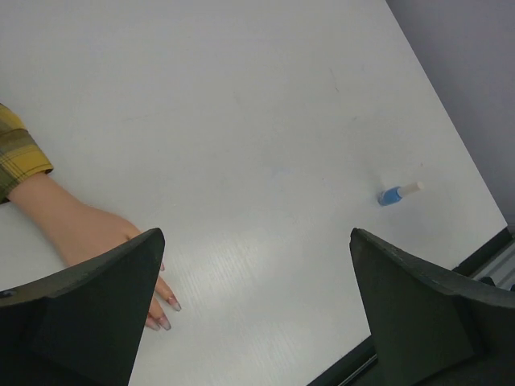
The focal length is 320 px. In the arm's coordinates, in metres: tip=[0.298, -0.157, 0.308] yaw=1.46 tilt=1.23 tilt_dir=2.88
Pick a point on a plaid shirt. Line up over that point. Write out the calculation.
Plaid shirt: at (22, 160)
Where the gripper would land: (170, 276)
Error right in the picture ≈ -0.175 m
Error up in the picture ≈ 0.114 m
Picture right, in the arm's axes = (cos(yaw), sin(yaw)) = (cos(1.46), sin(1.46)) = (0.111, 0.994)
Picture up, in the arm's axes = (-sin(yaw), cos(yaw)) = (-0.994, 0.111)
Move = error right × picture right + error up × picture up = -0.175 × (0.111, 0.994) + 0.114 × (-0.994, 0.111) = (-0.133, -0.161) m
Goal = tip + move = (0.298, -0.157) + (-0.133, -0.161) = (0.165, -0.318) m
Distance to move = √((-0.133)² + (-0.161)²) = 0.209 m
Lined up before moving (within 0.02 m)? 0.209 ≥ 0.02, so no
